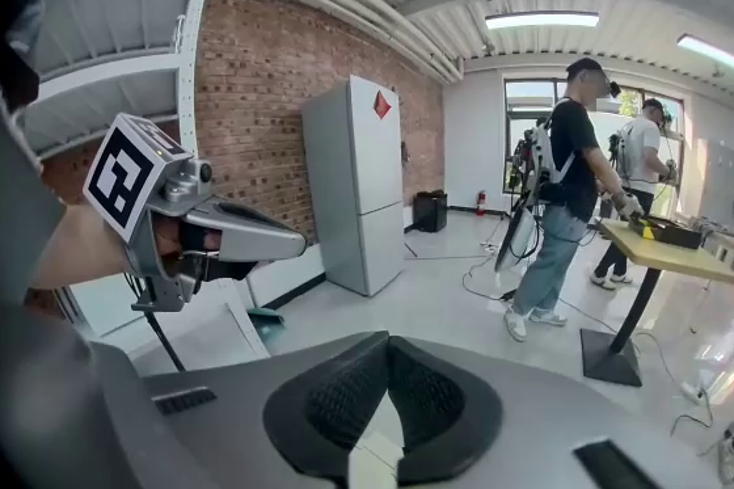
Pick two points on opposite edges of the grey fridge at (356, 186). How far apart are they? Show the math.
Physical size ≈ 70.3 cm
Edges: (310, 189), (403, 184)
Size in pixels = √((403 − 310)² + (189 − 184)²) = 93 px
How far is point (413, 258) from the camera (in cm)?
206.2
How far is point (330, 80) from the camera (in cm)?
141.2
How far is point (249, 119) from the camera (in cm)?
100.8
